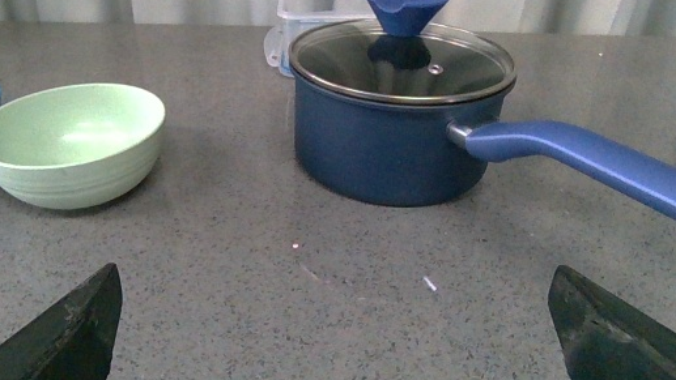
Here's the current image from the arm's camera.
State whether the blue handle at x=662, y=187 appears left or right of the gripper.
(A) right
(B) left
(A)
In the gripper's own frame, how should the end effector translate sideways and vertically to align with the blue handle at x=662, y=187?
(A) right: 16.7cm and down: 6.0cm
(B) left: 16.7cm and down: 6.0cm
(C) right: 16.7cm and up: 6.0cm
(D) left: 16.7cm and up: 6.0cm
(A)
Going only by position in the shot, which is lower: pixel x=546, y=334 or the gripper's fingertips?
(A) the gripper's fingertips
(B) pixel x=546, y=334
(B)
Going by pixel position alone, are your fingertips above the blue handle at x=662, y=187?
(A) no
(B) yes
(A)
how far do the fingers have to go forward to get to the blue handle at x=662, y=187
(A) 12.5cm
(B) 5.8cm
(A)
